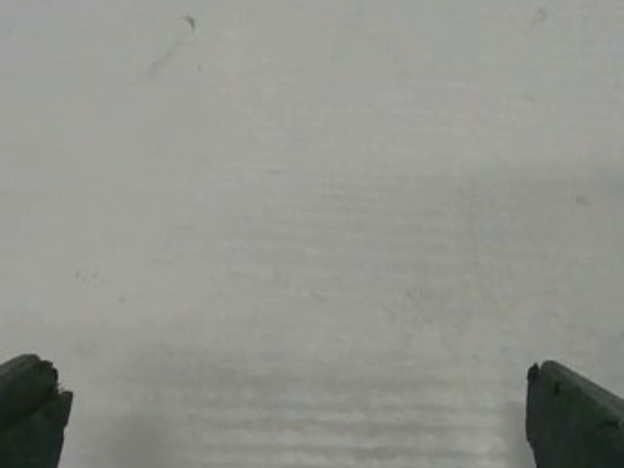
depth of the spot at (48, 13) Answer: about 23.0 cm
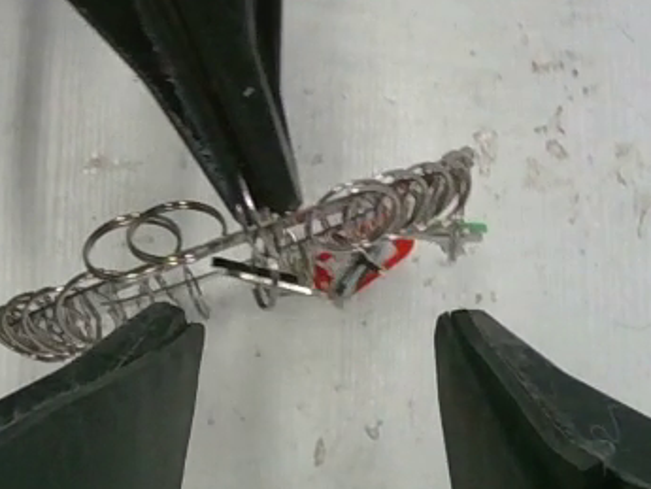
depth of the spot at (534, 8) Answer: about 37.4 cm
